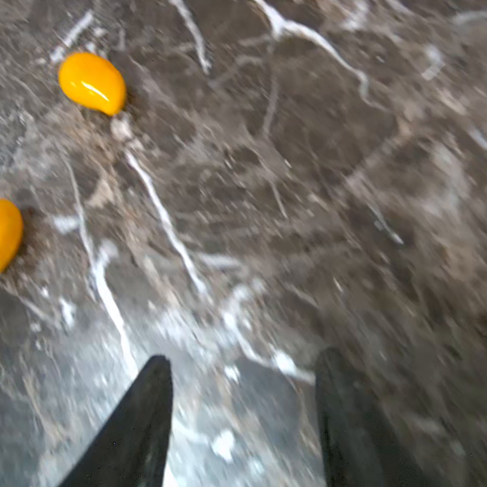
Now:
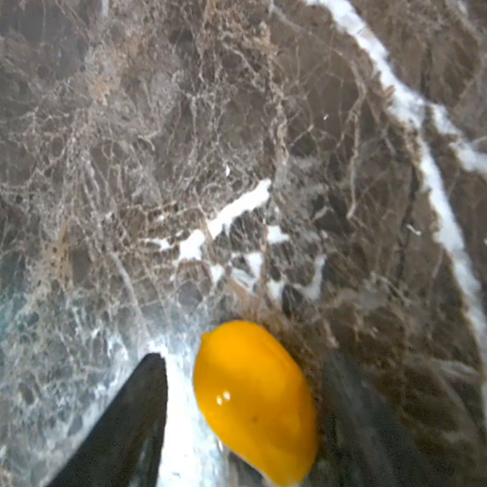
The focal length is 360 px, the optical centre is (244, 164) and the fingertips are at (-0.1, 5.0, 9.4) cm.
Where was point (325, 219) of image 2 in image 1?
[121, 15]
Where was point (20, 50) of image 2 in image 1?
out of view
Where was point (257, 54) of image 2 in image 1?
out of view
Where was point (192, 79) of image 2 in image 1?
out of view
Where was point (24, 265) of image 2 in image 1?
out of view
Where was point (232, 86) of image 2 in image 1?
out of view
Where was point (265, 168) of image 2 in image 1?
[88, 6]
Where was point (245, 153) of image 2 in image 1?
[77, 3]
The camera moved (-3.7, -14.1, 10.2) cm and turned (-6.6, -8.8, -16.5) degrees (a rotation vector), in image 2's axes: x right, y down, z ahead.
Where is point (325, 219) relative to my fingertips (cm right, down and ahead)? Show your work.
In image 1: (121, 15)
Lens distortion: small
Without the rotation = (121, 15) rotated by (6.6, 8.8, 16.5) degrees = (228, -53)
Shift in y = -53 − 219 = -272 px
Pixels from centre = -53 − 164 = -217 px
Depth = (focal length × move down − pixels from centre × move ahead) ÷ shift = (360 × (-14.1) − (-217) × 10.2) ÷ (-272) = (-5076 − (-2213.4)) ÷ (-272) = -2862.6 ÷ (-272) = 10.5 cm
Right of the camera = (x − centre x) × depth ÷ focal length = (325 − 244) × 10.5 ÷ 360 = 2.4 cm
Down from the camera = (y − centre y) × depth ÷ focal length = (219 − 164) × 10.5 ÷ 360 = 1.6 cm
Offset = (right, down, depth) − fingertips = (2.4, 1.6, 10.5) − (-0.1, 5.0, 9.4) = (2.5, -3.4, 1.1) cm
Between the fingers? no
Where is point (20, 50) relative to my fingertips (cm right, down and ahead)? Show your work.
In image 1: out of view, so can't triangulate
Depth ≈ 16.7 cm
Right of the camera ≈ -10.4 cm
Down from the camera ≈ -5.0 cm
Offset = (right, down, depth) − fingertips = (-10.4, -5.0, 16.7) − (-0.1, 5.0, 9.4) = (-10.3, -10.0, 7.3) cm
Between the fingers? no
